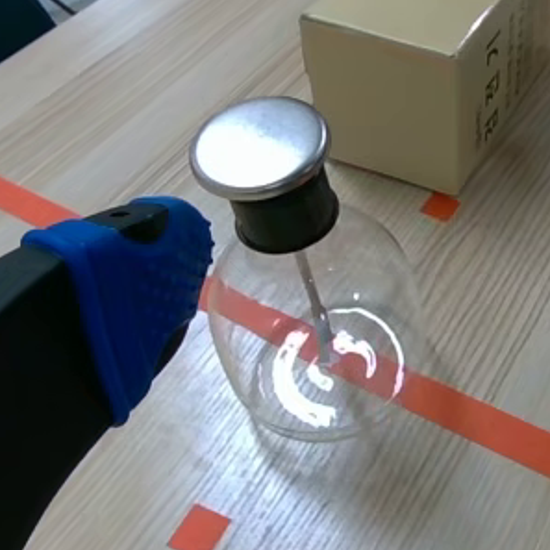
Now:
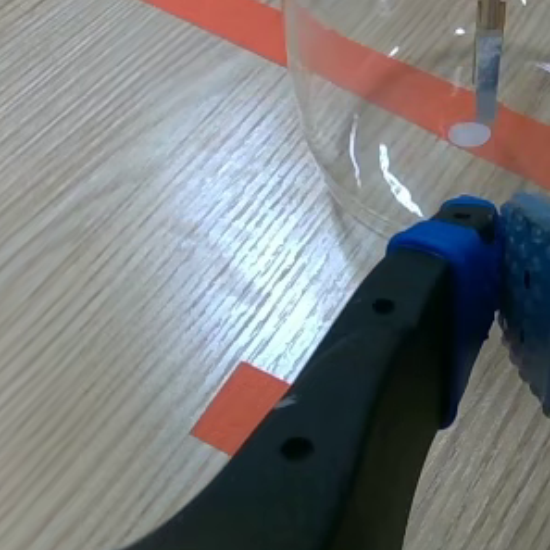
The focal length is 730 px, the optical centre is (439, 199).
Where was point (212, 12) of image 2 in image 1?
hidden
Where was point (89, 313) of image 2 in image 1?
[112, 480]
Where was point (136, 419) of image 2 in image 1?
[138, 538]
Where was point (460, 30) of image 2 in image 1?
[326, 293]
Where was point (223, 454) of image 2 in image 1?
out of view
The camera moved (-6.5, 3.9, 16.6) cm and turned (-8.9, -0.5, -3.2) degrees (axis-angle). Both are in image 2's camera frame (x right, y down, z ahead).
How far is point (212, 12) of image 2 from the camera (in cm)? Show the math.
Match in image 1: hidden, so can't triangulate
Depth ≈ 23.6 cm
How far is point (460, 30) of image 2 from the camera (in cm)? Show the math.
Match in image 1: (326, 293)
Lens distortion: small
With the camera's turn undone = (326, 293) rotated by (8.9, 0.5, 3.2) degrees = (331, 173)
Shift in y = 173 - 30 = 143 px
Pixels from centre = 173 - 199 = -26 px
Depth = (focal length × move down - pixels from centre × move ahead) / shift = (730 × 3.9 - (-26) × 16.6) / 143 = (2847 - (-431.6)) / 143 = 3278.6 / 143 = 22.9 cm
